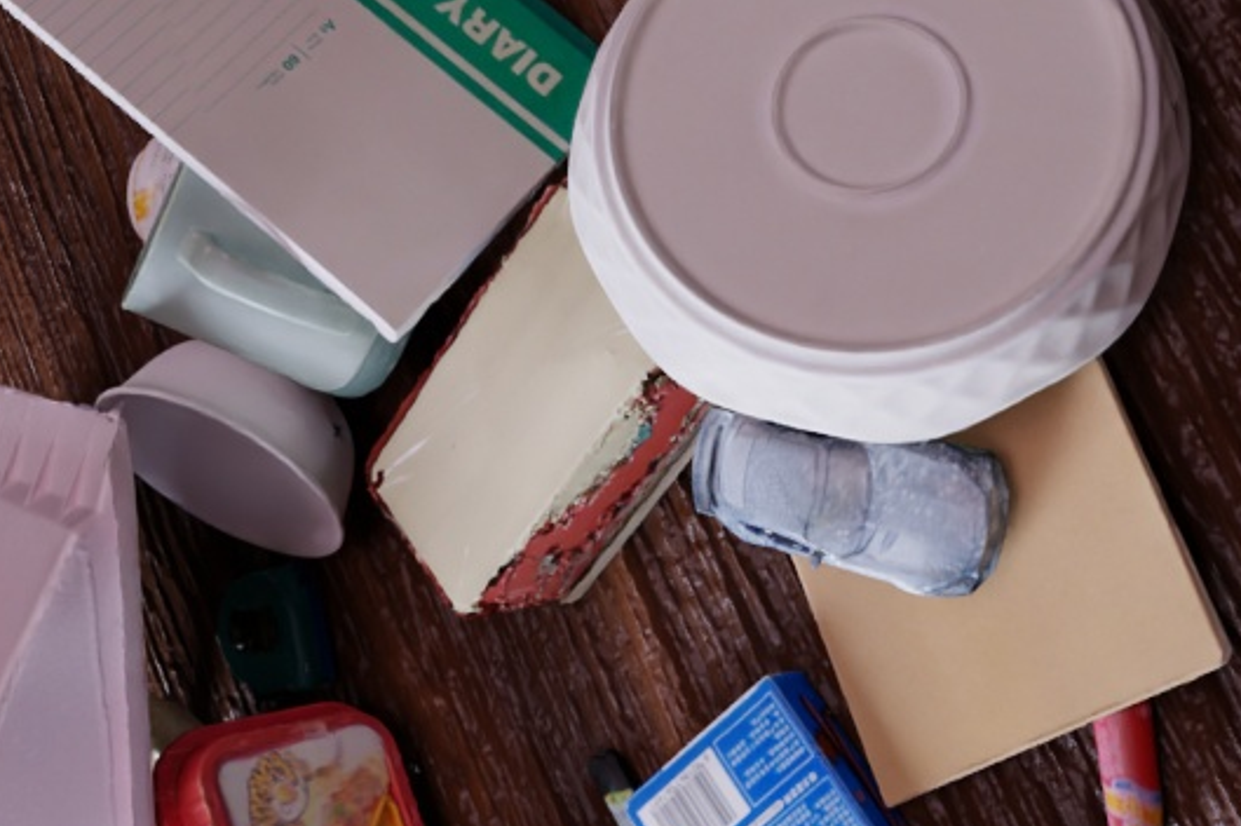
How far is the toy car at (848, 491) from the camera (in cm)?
74.9
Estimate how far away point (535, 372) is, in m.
0.769
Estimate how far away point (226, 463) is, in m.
0.882
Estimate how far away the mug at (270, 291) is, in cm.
84.2
